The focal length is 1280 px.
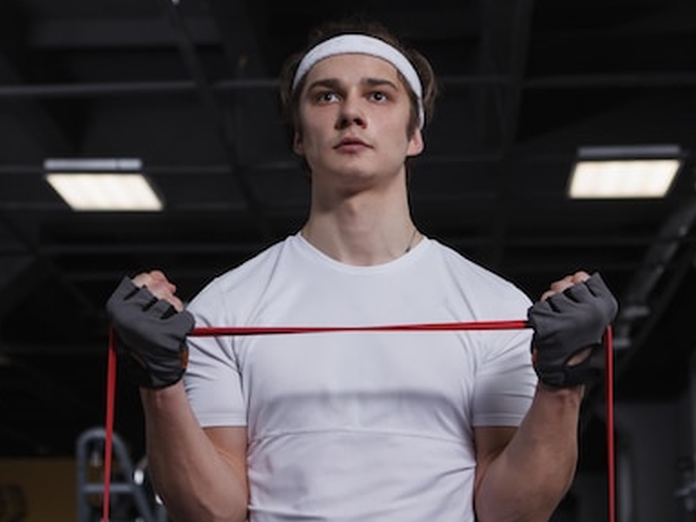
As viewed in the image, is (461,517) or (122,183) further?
(122,183)

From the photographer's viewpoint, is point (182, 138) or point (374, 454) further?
point (182, 138)

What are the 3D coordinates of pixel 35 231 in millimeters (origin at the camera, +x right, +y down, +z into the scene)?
(-1843, -176, 7572)

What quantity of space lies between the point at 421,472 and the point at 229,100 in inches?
198

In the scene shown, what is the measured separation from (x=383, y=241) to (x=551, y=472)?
0.31 m

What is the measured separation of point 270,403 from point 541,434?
0.88 ft

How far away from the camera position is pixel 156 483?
1.23 metres

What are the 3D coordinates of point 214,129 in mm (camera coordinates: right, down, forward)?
(-639, -631, 6150)

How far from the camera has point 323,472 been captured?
1.22m

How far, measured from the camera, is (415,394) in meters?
1.23

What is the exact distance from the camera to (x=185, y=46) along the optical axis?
5.11 meters

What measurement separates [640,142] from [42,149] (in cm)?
302

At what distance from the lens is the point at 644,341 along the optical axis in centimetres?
994

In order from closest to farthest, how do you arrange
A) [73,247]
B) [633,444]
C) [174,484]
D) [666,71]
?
[174,484]
[666,71]
[73,247]
[633,444]

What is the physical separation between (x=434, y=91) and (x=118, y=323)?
0.55 metres

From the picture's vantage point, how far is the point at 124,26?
5.71 m

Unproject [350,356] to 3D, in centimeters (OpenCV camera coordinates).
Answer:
(0, 9, 125)

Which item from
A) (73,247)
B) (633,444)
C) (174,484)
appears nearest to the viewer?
(174,484)

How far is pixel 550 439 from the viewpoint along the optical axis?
1167 mm

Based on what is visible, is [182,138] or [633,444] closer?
[182,138]

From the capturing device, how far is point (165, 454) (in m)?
1.18

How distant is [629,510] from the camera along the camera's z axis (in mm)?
12809

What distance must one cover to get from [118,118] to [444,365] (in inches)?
222
